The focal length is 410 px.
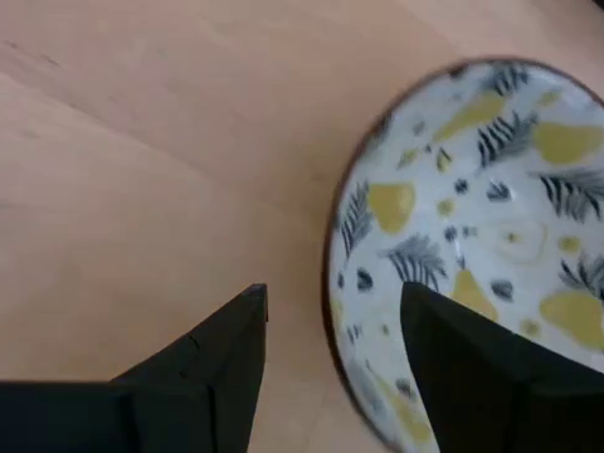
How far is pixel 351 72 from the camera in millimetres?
167

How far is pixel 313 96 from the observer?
0.161 m

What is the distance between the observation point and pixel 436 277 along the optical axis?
18.1 cm

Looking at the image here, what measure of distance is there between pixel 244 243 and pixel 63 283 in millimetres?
62

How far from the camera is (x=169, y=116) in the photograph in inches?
5.54

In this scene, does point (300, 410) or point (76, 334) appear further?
point (300, 410)

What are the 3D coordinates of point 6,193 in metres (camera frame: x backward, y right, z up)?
(-0.123, -0.092, 0.010)

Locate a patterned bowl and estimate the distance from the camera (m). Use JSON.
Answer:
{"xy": [496, 239], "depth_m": 0.184}

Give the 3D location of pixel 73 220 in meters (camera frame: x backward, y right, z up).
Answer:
(-0.131, -0.075, 0.002)

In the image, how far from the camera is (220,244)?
14.9 cm

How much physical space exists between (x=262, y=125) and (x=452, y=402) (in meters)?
0.113

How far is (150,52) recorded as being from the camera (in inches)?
5.42

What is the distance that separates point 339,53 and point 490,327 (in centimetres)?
12.5

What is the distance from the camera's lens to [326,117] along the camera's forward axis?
163 mm

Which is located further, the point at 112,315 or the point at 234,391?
the point at 112,315

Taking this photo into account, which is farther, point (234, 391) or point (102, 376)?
point (102, 376)

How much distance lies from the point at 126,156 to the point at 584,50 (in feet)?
0.770

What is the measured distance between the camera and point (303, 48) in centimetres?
15.8
